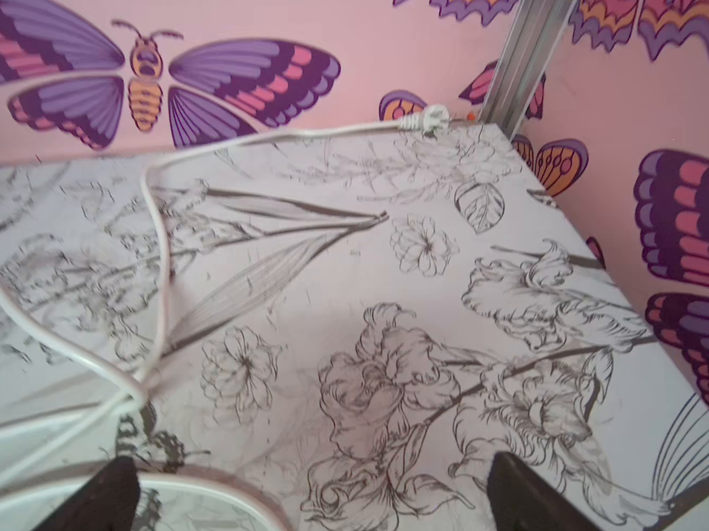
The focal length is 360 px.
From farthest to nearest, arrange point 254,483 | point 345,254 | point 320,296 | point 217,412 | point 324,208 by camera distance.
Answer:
point 324,208
point 345,254
point 320,296
point 217,412
point 254,483

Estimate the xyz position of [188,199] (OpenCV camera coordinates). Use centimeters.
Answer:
(-15.9, -5.8, 33.0)

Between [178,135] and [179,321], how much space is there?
0.242 m

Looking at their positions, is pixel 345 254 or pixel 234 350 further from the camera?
pixel 345 254

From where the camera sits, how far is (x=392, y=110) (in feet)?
1.457

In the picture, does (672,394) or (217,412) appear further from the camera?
(672,394)

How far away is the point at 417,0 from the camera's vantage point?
36.8 centimetres

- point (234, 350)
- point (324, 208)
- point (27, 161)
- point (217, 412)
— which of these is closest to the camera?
point (217, 412)

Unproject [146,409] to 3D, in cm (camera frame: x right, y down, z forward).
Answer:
(-13.4, 8.6, 21.6)

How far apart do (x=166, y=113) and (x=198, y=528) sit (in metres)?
0.369

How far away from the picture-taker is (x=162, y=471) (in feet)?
0.648

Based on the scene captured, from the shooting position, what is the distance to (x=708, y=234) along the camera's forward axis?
281 millimetres

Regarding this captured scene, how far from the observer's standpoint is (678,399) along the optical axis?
10.20 inches

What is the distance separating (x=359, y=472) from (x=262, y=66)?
1.181 feet

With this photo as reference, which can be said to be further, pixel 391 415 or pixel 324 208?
pixel 324 208

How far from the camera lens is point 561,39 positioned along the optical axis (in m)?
0.388

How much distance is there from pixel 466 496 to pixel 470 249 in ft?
0.584

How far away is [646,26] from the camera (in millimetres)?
308

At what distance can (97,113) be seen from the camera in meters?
0.361

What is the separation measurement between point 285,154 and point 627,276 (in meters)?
0.335

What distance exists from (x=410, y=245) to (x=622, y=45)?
22.7cm

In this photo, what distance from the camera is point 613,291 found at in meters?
0.308

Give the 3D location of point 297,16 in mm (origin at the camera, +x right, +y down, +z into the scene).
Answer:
(-57, -224, 350)
